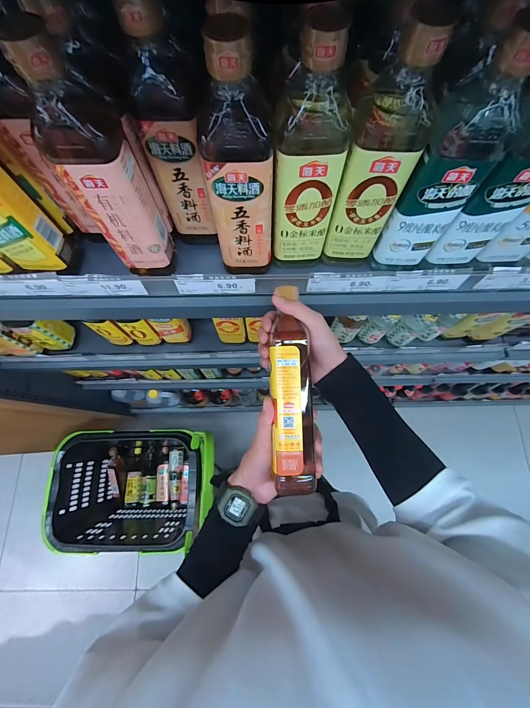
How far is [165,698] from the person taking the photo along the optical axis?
0.758 ft

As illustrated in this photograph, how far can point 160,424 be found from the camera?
141.3 centimetres

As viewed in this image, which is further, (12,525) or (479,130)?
(12,525)

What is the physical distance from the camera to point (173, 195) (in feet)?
1.109

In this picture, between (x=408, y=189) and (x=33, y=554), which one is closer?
(x=408, y=189)

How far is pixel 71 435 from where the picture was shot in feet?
3.625

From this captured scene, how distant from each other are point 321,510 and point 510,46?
1.854 feet

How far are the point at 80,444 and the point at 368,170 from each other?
128.1 cm

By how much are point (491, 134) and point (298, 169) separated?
0.150 m

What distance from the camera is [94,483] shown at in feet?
3.945

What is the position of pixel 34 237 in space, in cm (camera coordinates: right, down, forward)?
(-25.6, -12.9, 33.0)

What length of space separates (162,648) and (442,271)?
49.6 centimetres

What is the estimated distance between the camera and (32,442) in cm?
103.9

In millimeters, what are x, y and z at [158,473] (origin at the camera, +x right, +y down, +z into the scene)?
(-463, 521, 1316)

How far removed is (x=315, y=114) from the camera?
223mm

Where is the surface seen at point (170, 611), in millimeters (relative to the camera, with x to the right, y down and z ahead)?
(-109, 296, 350)

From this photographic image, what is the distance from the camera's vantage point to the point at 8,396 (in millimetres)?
773

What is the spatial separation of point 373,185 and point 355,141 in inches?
1.73

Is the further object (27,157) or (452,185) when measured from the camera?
(27,157)

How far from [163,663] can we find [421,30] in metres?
0.523

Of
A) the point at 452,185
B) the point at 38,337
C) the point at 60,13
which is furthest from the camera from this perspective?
the point at 38,337

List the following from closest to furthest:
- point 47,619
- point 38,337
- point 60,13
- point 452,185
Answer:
point 60,13 < point 452,185 < point 38,337 < point 47,619

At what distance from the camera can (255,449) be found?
0.356 metres
